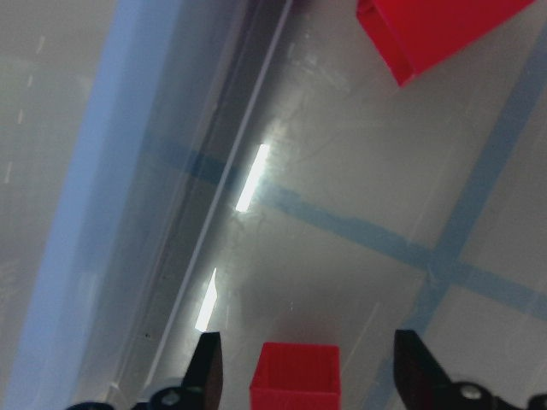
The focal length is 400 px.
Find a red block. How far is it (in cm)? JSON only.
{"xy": [297, 376], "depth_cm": 14.0}
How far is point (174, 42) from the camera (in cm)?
11.9
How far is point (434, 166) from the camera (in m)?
0.15
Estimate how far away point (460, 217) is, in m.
0.15
